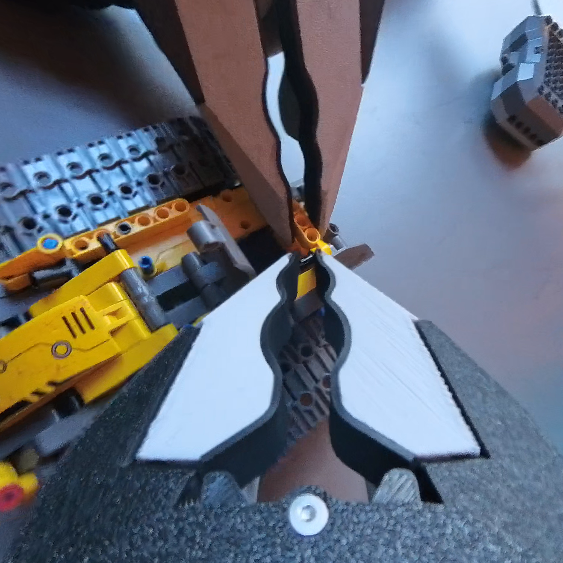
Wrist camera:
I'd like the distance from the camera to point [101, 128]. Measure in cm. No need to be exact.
roughly 22 cm

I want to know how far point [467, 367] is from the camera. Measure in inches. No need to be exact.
roughly 3 in

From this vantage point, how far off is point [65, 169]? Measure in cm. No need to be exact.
roughly 15 cm

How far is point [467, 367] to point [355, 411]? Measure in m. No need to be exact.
roughly 0.03 m

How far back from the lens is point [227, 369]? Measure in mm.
roughly 82 mm

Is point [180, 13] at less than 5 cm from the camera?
no

